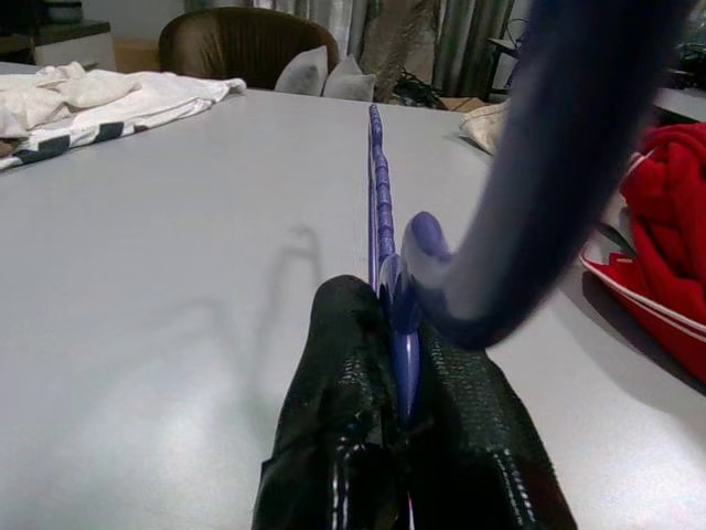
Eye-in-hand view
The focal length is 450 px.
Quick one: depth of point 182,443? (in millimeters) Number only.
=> 184
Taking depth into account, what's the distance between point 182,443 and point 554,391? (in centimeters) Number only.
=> 18.2
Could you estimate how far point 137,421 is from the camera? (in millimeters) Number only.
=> 191
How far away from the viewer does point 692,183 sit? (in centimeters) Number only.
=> 31.6
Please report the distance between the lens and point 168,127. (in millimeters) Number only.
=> 526
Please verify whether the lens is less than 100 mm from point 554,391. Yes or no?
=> No.
